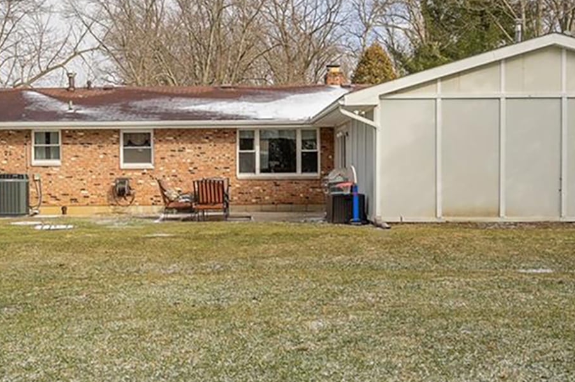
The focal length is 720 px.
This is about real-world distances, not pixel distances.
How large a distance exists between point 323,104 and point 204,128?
11.7ft

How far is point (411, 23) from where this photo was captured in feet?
106

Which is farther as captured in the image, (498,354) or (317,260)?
(317,260)

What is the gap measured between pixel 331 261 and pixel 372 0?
1092 inches

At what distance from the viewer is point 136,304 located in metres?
6.91

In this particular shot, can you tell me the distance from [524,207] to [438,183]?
1766 mm

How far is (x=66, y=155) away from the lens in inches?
720

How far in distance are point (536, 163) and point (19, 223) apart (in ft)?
35.7

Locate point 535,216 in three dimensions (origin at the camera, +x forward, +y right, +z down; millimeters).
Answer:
(14464, 4921, 510)

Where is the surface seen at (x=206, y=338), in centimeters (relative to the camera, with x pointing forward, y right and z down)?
(558, -62, 113)

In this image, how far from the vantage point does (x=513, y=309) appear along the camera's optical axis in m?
6.61

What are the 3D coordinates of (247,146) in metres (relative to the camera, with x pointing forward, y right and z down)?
(18.56, -1.02, -1.16)

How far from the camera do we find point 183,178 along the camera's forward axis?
60.7 feet

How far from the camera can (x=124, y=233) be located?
13.7m

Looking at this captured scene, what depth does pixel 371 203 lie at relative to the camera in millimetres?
15092

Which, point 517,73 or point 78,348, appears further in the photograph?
point 517,73

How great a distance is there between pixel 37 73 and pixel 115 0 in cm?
578

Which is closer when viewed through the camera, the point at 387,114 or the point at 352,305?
the point at 352,305

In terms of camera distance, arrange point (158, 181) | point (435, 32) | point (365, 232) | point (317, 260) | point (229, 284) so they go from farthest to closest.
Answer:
point (435, 32), point (158, 181), point (365, 232), point (317, 260), point (229, 284)

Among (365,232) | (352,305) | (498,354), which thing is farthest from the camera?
(365,232)

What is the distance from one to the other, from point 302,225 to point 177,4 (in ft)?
80.0

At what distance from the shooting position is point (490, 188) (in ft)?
47.4

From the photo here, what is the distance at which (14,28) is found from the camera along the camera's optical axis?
3331cm
